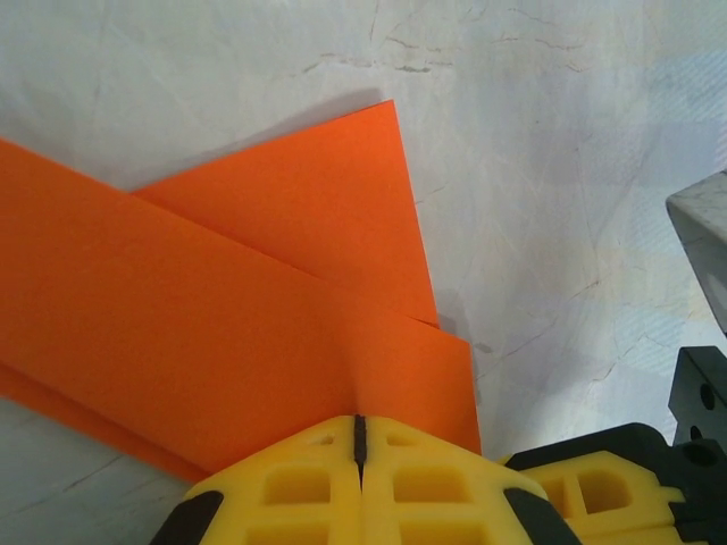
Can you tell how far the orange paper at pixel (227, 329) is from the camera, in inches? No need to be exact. 3 in, roughly.
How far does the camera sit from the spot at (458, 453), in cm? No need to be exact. Depth: 7 cm.
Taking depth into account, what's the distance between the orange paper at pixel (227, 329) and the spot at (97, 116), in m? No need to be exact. About 0.03 m, straight-line.
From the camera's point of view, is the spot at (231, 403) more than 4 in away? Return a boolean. false
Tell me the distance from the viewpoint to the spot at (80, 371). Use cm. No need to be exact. Maybe 6 cm.
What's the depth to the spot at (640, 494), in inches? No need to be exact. The camera is 4 in from the spot at (640, 494).
